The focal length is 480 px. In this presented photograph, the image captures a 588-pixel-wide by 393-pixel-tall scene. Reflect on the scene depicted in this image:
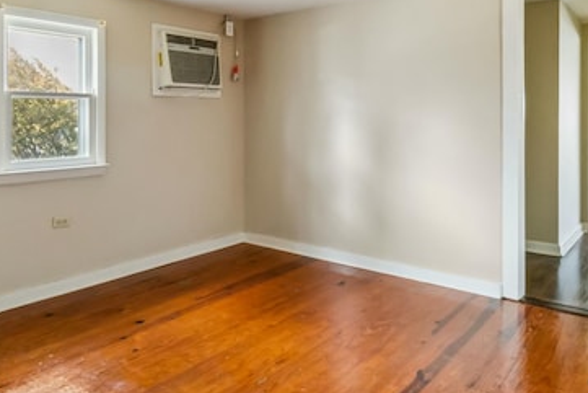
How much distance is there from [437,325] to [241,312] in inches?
48.9

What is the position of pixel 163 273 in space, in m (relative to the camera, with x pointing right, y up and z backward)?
(-1.09, -0.62, -4.05)

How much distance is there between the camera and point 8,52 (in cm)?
311

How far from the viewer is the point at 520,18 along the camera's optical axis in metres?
3.29

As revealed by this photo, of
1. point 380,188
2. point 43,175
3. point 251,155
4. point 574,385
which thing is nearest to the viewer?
point 574,385

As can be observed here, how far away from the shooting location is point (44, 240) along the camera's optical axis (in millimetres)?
3426

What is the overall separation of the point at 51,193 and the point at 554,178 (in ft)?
14.3

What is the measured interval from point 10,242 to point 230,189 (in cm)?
211

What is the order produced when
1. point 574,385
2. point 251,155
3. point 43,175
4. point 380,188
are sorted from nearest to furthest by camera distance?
point 574,385, point 43,175, point 380,188, point 251,155

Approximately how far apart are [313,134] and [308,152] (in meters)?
0.18

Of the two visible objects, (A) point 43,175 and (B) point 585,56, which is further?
(B) point 585,56

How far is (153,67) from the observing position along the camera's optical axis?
13.0 ft

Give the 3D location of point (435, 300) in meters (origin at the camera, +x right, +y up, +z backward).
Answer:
(0.98, -0.71, -3.51)

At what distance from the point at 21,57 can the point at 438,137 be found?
309cm

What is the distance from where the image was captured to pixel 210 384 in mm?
2416

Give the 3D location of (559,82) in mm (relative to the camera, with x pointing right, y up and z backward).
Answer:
(2488, 1088, -4548)

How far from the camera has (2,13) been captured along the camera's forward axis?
9.75 ft

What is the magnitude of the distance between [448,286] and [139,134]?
108 inches

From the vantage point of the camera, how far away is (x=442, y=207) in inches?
149

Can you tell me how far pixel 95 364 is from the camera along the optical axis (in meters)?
2.59

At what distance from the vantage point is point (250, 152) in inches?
195

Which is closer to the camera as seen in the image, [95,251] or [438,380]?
[438,380]
